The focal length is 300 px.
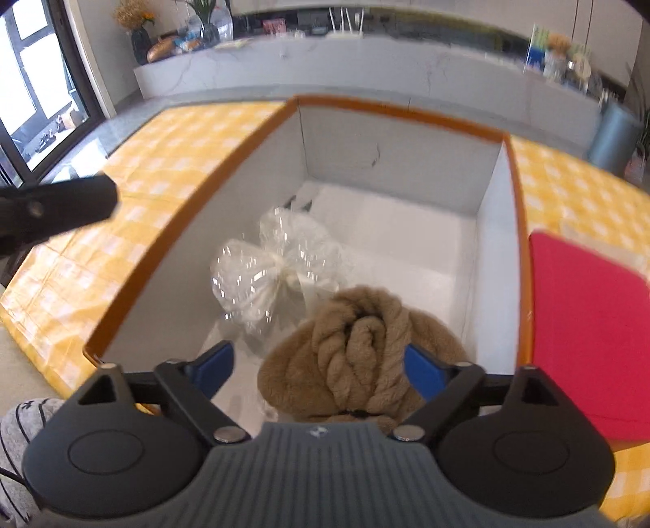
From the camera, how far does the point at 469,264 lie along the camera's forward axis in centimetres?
27.3

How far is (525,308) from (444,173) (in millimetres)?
197

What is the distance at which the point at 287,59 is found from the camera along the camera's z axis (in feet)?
4.641

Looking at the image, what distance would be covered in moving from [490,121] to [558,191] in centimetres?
123.7

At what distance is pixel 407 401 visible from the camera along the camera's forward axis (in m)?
0.150

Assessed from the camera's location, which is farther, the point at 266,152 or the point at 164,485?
the point at 266,152

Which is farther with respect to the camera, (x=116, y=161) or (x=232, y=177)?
(x=116, y=161)

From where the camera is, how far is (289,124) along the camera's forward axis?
10.64 inches

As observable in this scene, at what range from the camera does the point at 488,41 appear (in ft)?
3.710

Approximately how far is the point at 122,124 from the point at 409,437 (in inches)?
95.49

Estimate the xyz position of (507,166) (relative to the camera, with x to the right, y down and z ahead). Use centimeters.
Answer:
(15.4, -8.8, 20.5)

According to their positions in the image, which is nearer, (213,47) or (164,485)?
(164,485)

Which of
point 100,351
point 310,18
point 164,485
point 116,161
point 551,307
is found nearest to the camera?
point 164,485

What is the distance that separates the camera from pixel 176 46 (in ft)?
4.923

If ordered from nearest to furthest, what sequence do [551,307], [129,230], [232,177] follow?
[551,307] < [232,177] < [129,230]

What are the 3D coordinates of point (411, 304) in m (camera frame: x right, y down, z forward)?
(0.079, 0.027, 0.255)

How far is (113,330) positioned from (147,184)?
33.0 centimetres

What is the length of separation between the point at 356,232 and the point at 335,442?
265mm

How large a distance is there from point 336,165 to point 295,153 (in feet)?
0.174

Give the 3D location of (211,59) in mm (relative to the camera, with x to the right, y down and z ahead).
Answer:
(-701, -1369, 1493)

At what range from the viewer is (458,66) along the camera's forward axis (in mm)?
1151

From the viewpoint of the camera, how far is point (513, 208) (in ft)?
0.584

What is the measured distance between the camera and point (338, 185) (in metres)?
0.346
